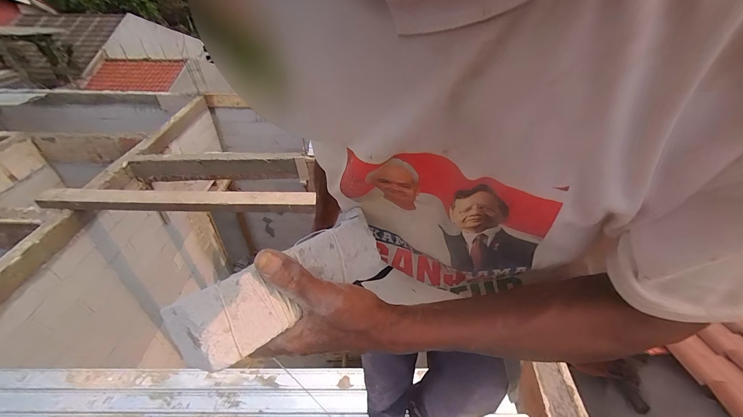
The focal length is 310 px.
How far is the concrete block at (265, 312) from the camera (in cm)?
30.2
